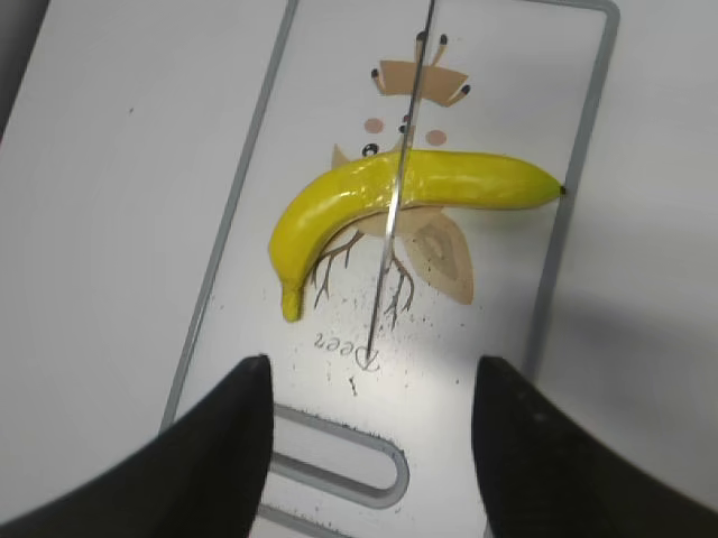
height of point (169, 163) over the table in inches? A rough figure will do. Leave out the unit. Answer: 0
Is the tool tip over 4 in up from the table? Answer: Yes
